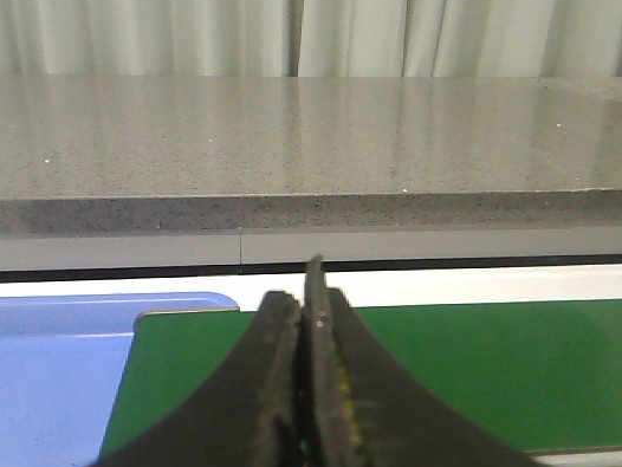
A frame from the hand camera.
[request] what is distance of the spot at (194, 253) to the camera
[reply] roughly 24.3 in
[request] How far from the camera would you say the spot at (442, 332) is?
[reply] roughly 17.2 in
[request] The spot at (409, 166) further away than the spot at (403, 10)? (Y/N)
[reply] N
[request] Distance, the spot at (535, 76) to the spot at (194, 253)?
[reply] roughly 31.9 in
